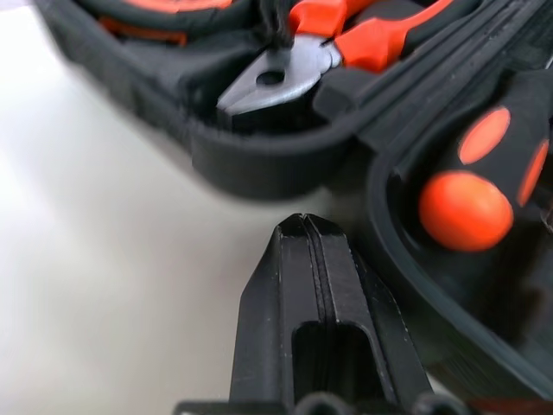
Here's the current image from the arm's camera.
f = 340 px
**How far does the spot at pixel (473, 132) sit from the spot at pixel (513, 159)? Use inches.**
0.5 inches

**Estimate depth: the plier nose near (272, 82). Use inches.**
3.5 inches

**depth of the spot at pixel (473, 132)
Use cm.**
9.2 centimetres

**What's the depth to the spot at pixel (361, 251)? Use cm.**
7.4 centimetres

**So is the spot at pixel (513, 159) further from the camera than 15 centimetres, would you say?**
no

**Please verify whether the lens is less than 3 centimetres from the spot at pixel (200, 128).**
no

